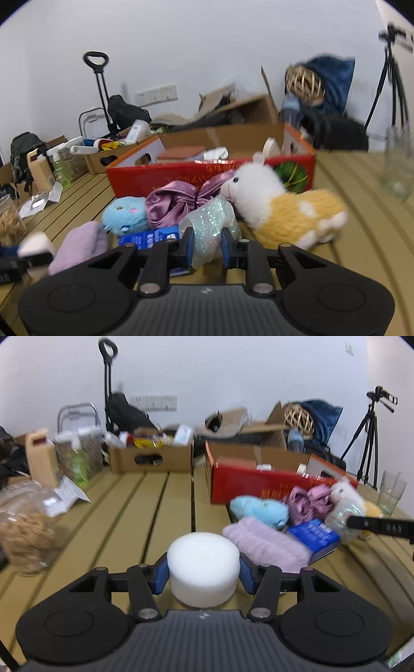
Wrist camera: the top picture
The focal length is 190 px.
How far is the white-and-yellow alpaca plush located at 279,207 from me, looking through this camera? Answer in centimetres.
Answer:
15.8
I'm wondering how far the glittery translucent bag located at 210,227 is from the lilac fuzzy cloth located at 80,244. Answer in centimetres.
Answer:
14.6
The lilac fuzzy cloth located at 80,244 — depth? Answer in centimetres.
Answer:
16.8
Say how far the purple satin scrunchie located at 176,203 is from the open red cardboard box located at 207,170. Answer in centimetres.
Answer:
6.0
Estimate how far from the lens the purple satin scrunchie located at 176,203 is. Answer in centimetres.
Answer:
23.1
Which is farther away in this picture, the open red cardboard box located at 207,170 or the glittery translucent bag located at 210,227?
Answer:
open red cardboard box
